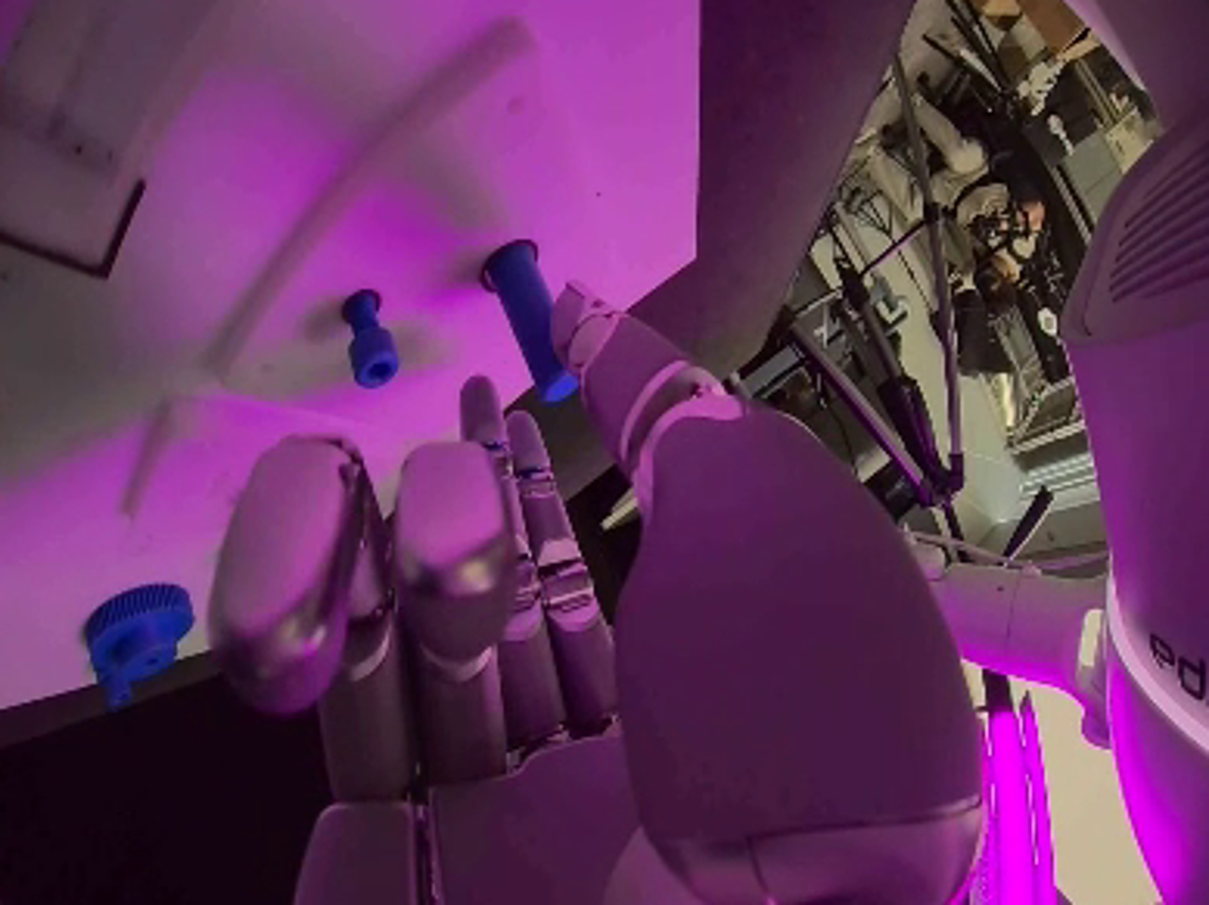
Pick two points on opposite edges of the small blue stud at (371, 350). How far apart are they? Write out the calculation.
Real size ≈ 2.4 cm
Edge pixels: (363, 290), (377, 388)
Apparent size = √((377 − 363)² + (388 − 290)²) = 99 px
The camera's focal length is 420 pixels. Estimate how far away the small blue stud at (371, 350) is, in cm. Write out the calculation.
Depth = focal length × real size / apparent size = 420 × 2.4 / 99 = 10.2 cm
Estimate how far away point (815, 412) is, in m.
1.460
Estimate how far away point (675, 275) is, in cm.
24.0
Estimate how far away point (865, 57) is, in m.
0.145
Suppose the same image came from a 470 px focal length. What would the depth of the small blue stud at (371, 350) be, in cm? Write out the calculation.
Depth = focal length × real size / apparent size = 470 × 2.4 / 99 = 11.4 cm
